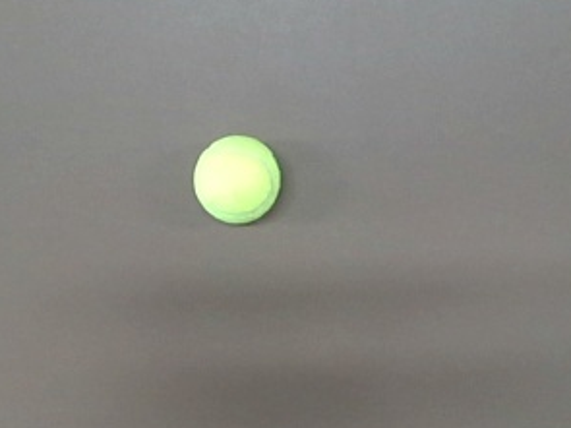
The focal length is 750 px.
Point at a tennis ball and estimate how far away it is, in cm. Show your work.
Location: (235, 171)
Edges: (237, 136), (237, 223)
Span in pixels = 223 - 136 = 87 px
Actual span ≈ 6.5 cm
Depth = focal length · actual span / span in pixels = 750 · 6.5 / 87 = 56.0 cm
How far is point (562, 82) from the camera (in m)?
0.57
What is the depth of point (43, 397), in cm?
65.4
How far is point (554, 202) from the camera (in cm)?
58.4
